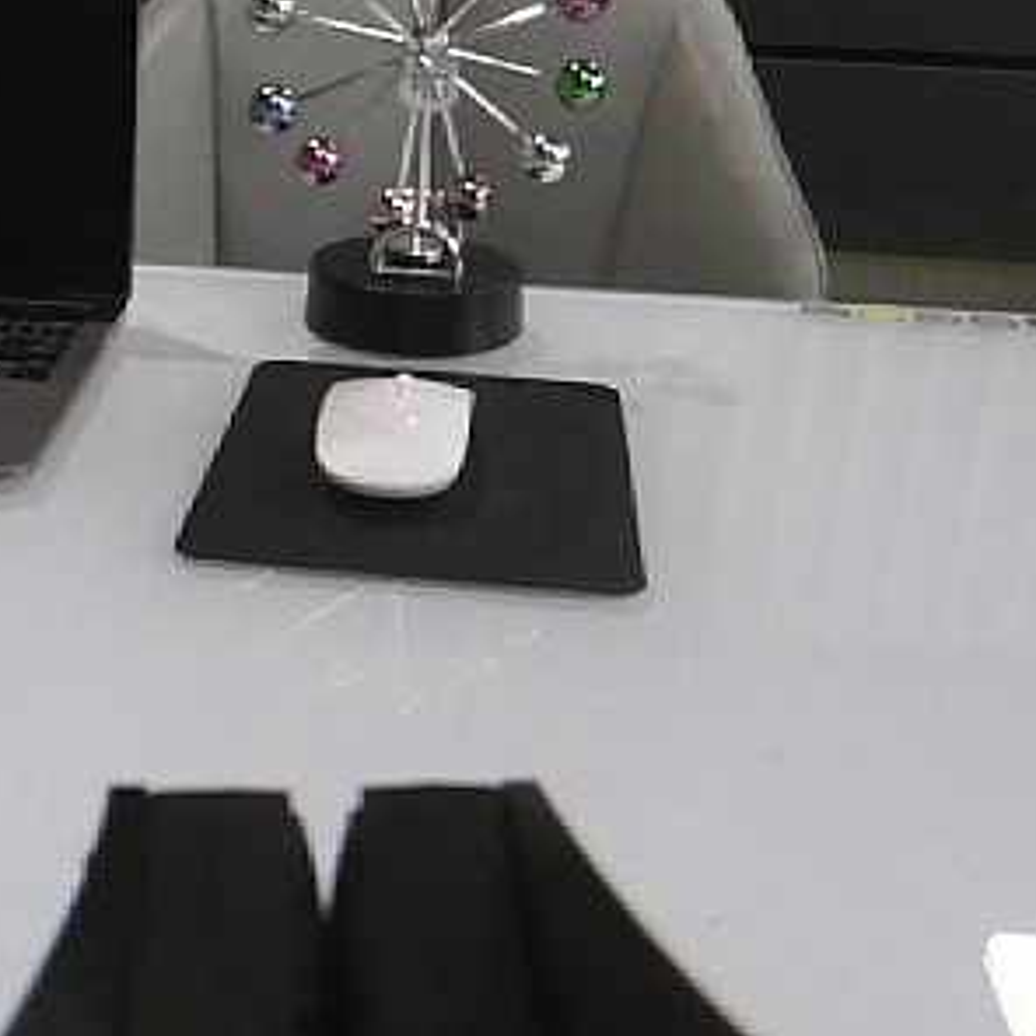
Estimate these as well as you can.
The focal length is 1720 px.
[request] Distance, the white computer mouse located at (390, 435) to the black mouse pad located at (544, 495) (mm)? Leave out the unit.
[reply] 63
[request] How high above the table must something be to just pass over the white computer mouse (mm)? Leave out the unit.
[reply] 26
